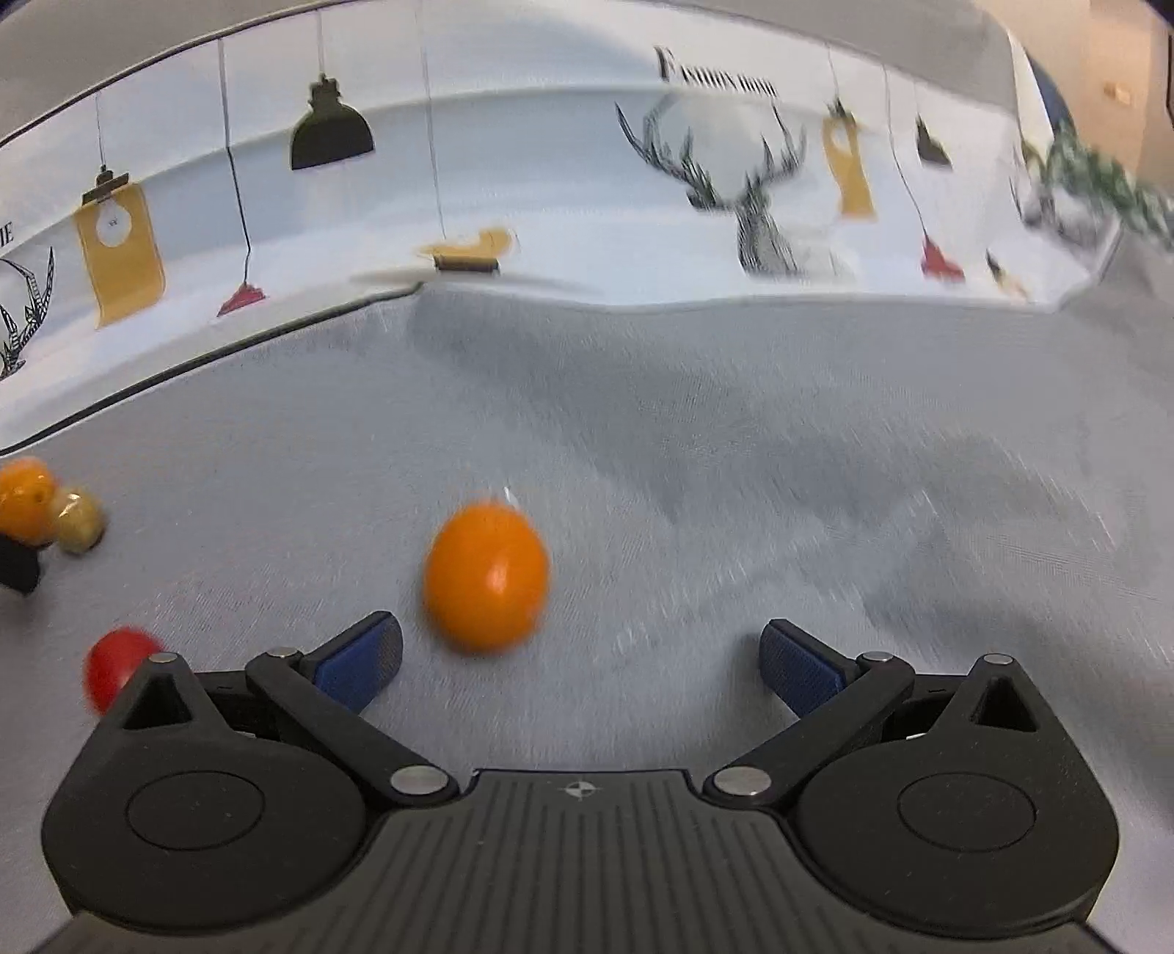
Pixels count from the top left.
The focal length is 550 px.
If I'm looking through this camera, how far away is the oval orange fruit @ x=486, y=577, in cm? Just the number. 13.1
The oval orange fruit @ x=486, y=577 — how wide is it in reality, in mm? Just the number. 32
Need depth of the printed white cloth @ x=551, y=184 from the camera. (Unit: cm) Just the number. 33.7
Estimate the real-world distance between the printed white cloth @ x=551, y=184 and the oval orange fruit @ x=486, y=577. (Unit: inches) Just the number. 12.3
